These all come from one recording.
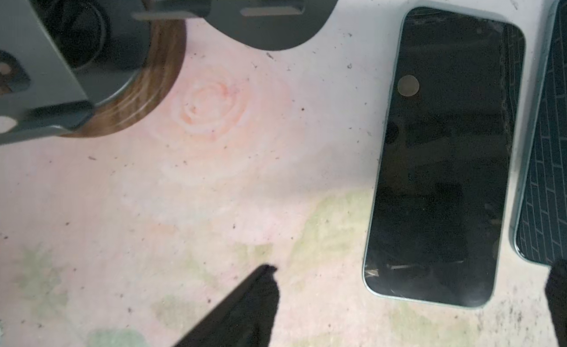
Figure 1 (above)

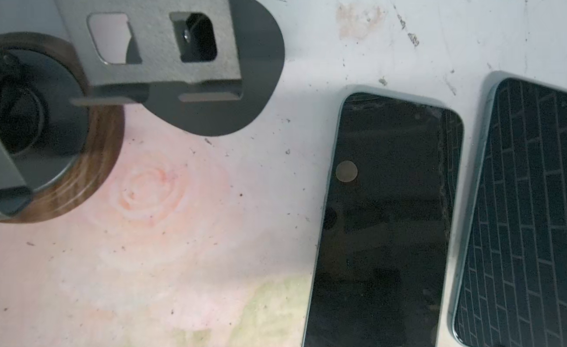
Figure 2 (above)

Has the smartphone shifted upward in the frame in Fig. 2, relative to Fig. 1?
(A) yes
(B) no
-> (B) no
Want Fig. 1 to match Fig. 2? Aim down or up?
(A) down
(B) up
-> (B) up
